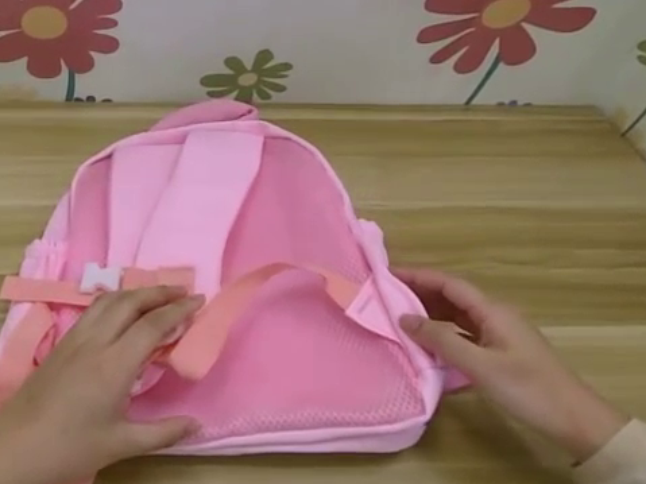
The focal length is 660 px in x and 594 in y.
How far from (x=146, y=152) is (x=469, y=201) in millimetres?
299

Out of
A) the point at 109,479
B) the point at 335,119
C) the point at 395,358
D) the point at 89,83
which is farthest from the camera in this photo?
the point at 335,119

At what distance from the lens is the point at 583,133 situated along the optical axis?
763mm

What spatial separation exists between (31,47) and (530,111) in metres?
0.537

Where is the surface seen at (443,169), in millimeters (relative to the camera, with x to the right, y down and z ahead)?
(112, -78, 676)

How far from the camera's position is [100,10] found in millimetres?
544

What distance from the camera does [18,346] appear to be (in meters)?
0.391

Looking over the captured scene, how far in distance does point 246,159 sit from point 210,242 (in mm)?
101

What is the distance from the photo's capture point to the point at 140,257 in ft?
1.486

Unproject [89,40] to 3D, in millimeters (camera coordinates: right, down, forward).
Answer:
(-213, -207, 572)

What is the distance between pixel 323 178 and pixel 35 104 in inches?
12.49

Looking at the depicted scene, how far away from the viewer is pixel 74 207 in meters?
0.489

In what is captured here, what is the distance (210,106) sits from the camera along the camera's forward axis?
594 millimetres

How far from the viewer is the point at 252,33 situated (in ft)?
2.004

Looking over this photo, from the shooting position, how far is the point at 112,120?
0.630 metres

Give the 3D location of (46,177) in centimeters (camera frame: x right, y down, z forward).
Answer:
(-24.3, -6.0, 55.4)

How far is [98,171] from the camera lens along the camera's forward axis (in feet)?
1.693

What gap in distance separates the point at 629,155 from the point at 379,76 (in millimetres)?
262

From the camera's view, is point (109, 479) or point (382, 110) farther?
point (382, 110)

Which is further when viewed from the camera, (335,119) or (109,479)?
(335,119)

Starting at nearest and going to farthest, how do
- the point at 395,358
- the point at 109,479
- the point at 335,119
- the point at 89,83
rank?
the point at 109,479 → the point at 395,358 → the point at 89,83 → the point at 335,119

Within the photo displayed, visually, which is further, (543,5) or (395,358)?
(543,5)

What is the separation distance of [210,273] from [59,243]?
11.7 centimetres
